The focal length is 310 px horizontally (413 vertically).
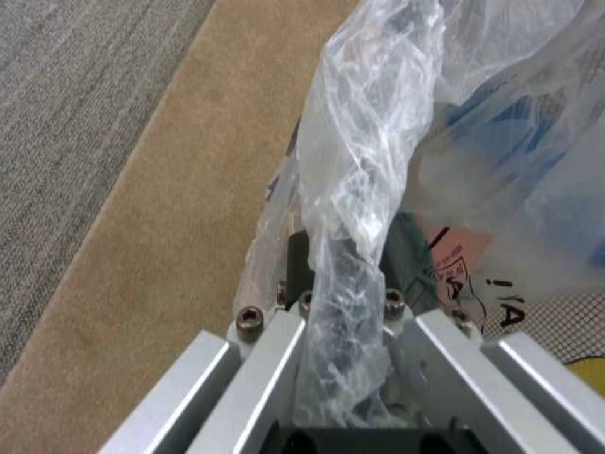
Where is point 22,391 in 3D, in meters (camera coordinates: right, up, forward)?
(-0.323, -0.139, 0.350)

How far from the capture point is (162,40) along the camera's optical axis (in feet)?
1.928

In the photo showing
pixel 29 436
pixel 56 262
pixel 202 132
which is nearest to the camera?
pixel 29 436

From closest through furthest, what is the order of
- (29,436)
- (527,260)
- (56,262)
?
(527,260) → (29,436) → (56,262)

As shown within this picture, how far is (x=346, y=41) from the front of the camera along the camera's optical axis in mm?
113

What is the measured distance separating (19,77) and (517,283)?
2.209 feet

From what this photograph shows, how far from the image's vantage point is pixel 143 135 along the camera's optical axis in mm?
508

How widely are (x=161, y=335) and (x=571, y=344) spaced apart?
433 millimetres

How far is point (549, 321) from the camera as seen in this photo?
0.199 metres

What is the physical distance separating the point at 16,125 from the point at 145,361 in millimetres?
328

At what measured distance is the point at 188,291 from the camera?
0.453 m

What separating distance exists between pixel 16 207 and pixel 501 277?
0.568 meters

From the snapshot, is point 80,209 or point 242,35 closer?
point 80,209

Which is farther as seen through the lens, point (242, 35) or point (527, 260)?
point (242, 35)

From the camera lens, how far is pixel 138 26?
57.8 cm

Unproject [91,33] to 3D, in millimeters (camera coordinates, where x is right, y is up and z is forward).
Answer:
(-375, 261, 537)

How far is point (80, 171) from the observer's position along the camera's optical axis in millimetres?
456

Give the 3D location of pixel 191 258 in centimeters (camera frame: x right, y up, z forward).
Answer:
(-17.0, -3.3, 47.0)

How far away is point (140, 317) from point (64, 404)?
107 mm

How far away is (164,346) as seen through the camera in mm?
417

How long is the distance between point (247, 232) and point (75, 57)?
0.367 metres

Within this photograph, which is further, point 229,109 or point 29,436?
point 229,109

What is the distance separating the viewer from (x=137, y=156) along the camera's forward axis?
1.614 feet
